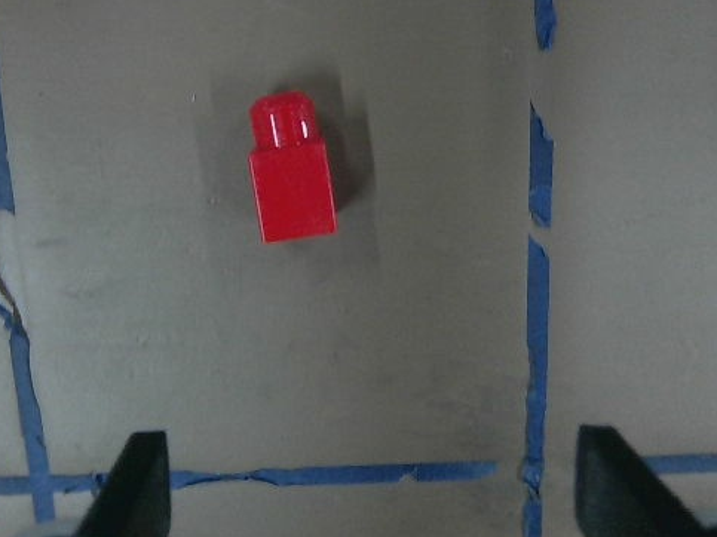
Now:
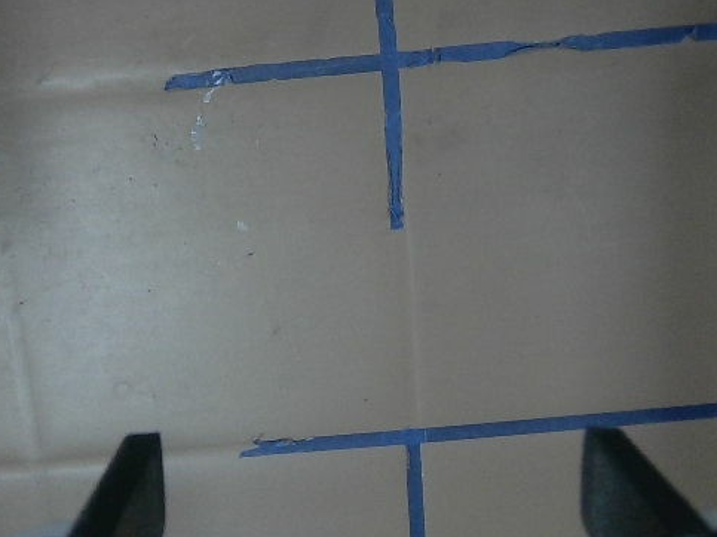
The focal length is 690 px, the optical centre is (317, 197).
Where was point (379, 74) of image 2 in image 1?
[29, 497]
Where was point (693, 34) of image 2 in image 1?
[414, 474]
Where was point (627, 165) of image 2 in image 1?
out of view
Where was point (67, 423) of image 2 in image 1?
out of view
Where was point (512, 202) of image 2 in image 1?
out of view
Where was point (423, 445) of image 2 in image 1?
out of view
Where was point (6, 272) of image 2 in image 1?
out of view
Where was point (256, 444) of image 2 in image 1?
out of view
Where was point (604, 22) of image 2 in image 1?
[303, 456]
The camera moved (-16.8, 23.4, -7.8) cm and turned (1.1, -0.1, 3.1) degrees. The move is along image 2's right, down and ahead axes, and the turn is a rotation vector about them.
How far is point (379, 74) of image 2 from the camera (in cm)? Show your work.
Same point in image 1: (29, 497)
Lens distortion: small
Without the rotation = (29, 497) rotated by (-1.1, 0.1, -3.1) degrees = (45, 528)
Parallax in y = 528 - 74 = 454 px
Pixels from centre = 528 - 197 = 331 px
Depth = (focal length * move down - pixels from centre * move ahead) / parallax = (690 * 23.4 - 331 * (-7.8)) / 454 = (16146 - (-2581.8)) / 454 = 18727.8 / 454 = 41.3 cm
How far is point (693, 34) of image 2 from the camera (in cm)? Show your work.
Same point in image 1: (414, 474)
Lens distortion: small
Without the rotation = (414, 474) rotated by (-1.1, 0.1, -3.1) degrees = (431, 484)
Parallax in y = 484 - 34 = 450 px
Pixels from centre = 484 - 197 = 287 px
Depth = (focal length * move down - pixels from centre * move ahead) / parallax = (690 * 23.4 - 287 * (-7.8)) / 450 = (16146 - (-2238.6)) / 450 = 18384.6 / 450 = 40.9 cm
